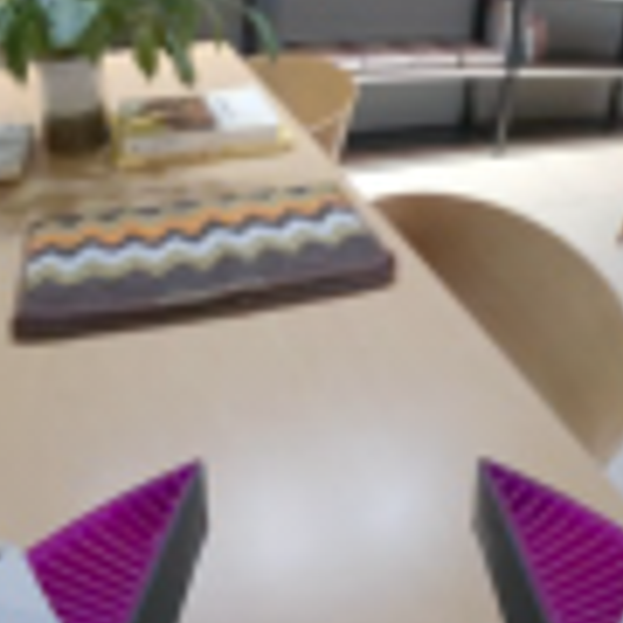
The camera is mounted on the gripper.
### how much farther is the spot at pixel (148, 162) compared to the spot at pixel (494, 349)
The spot at pixel (148, 162) is farther from the camera than the spot at pixel (494, 349) by 0.239 m.

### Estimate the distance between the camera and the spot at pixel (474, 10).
In camera coordinates, the spot at pixel (474, 10) has a depth of 2.492 m.

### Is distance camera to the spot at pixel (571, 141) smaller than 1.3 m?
no

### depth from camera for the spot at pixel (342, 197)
The range from the camera to the spot at pixel (342, 197) is 0.664 m.

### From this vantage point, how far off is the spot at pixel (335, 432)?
The spot at pixel (335, 432) has a depth from the camera of 0.428 m.

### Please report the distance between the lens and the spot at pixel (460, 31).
From where the picture was taken, the spot at pixel (460, 31) is about 2.543 m away.

